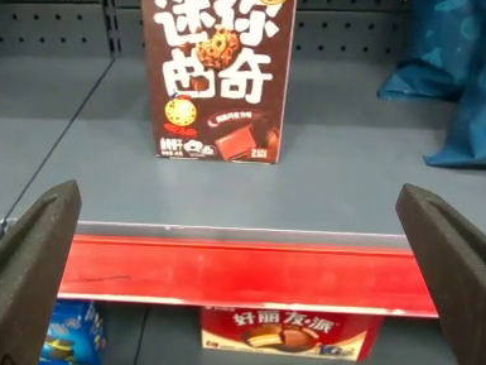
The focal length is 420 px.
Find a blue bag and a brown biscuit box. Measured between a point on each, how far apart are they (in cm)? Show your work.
Blue bag: at (432, 71), depth ≈ 38.8 cm
Brown biscuit box: at (219, 23), depth ≈ 25.0 cm
Difference in the image plane ≈ 20.4 cm
Depth difference = 38.8 - 25.0 = 13.8 cm
Total distance = sqrt(difference in the image plane^2 + depth difference^2) = sqrt(20.4^2 + 13.8^2) = 24.6 cm
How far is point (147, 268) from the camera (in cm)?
25.4
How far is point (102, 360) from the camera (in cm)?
64.8
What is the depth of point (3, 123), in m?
0.36
